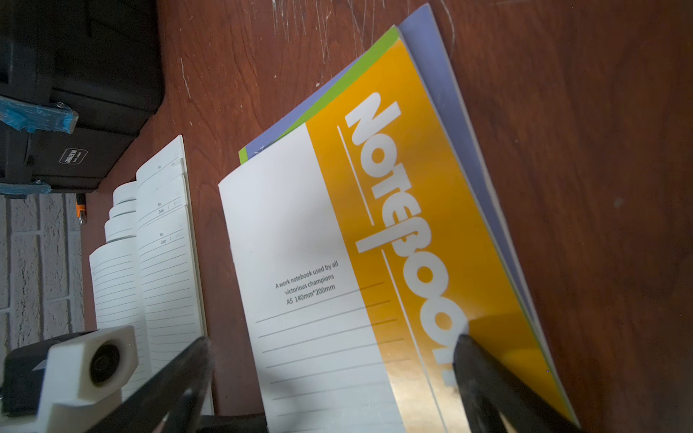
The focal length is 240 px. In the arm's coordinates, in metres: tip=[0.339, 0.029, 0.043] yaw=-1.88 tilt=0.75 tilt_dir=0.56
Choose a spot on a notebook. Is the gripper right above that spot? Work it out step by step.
Notebook: at (318, 224)
Where the gripper would land: (373, 322)
Gap right in the image ≈ -0.036 m
Gap up in the image ≈ 0.044 m
Image right, in the arm's axes = (cos(yaw), sin(yaw)) = (cos(-1.88), sin(-1.88)) = (-0.304, -0.953)
Image up, in the arm's axes = (-sin(yaw), cos(yaw)) = (0.953, -0.304)
Move = gap right * image right + gap up * image up = -0.036 * (-0.304, -0.953) + 0.044 * (0.953, -0.304) = (0.053, 0.021) m
Goal = tip + move = (0.339, 0.029) + (0.053, 0.021) = (0.392, 0.050) m
Distance to move = sqrt(0.053^2 + 0.021^2) = 0.057 m
Lined up (within 0.02 m)? 0.057 >= 0.02, so no
